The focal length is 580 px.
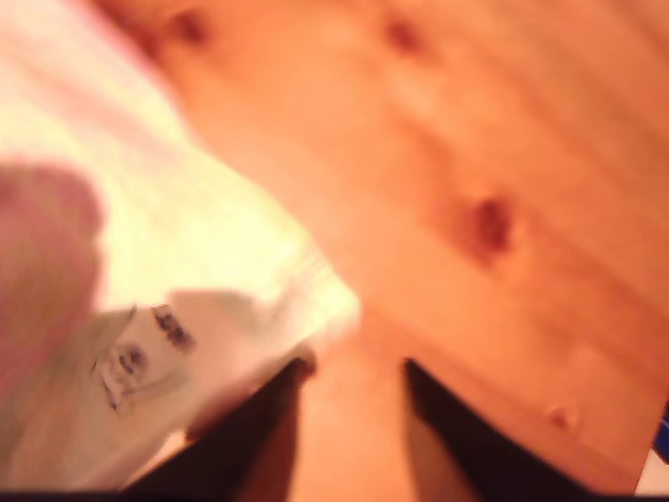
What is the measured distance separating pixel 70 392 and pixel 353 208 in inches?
5.75

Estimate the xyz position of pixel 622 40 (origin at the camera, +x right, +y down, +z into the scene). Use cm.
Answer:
(18.2, -13.4, 36.8)

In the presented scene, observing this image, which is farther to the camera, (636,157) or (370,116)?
(636,157)

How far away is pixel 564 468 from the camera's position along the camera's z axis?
326mm

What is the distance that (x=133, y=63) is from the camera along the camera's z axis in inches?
9.68

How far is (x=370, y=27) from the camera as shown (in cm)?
29.6

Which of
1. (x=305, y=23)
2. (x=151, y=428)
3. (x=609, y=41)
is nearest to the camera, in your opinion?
(x=151, y=428)

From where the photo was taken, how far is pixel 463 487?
85 millimetres

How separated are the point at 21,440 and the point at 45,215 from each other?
8.4cm

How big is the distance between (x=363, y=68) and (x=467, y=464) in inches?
9.50

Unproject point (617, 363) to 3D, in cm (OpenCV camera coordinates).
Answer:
(16.9, 6.7, 34.7)

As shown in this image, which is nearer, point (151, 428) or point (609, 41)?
point (151, 428)

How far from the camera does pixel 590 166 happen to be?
35.0cm

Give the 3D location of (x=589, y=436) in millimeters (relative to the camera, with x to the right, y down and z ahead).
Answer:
(146, 107, 335)

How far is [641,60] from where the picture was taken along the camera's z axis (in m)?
0.373

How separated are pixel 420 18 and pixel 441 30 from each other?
0.55 inches

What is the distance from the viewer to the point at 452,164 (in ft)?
1.017

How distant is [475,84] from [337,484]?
8.66 inches

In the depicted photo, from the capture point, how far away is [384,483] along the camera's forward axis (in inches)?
11.04

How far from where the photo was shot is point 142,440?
0.738ft

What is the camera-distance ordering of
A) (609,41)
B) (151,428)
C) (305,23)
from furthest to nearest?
(609,41) > (305,23) > (151,428)

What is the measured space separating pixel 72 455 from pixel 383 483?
14.0 centimetres

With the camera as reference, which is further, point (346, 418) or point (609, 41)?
point (609, 41)
